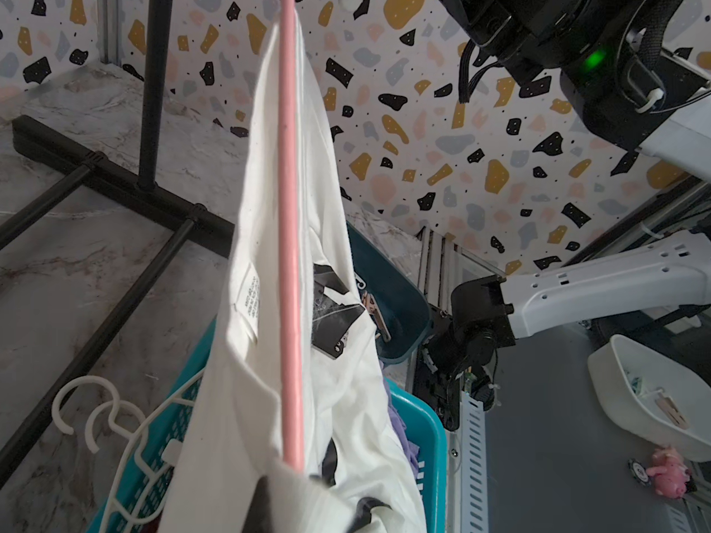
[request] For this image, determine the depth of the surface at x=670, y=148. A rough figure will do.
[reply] About 36 centimetres
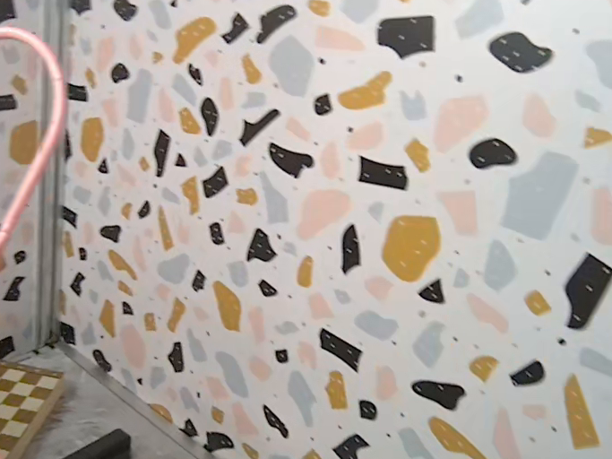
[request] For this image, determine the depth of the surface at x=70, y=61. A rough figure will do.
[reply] About 86 centimetres
